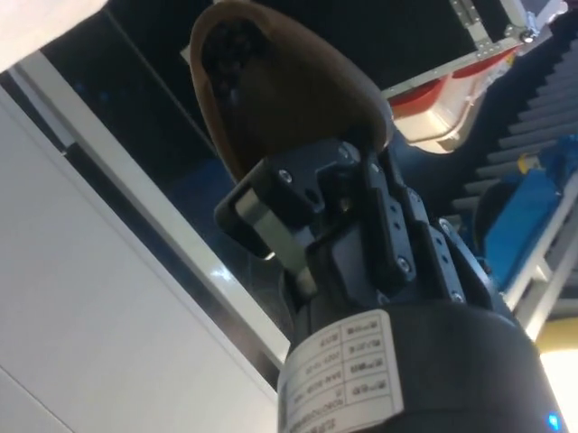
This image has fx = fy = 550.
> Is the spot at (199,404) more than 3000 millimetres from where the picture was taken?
Nope.
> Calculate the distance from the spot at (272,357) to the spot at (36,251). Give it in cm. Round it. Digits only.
112
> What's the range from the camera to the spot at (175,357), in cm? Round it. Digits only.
143
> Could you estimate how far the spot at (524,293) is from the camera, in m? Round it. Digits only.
2.31
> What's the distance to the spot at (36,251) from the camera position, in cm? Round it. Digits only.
124
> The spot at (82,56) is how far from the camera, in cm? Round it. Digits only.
241
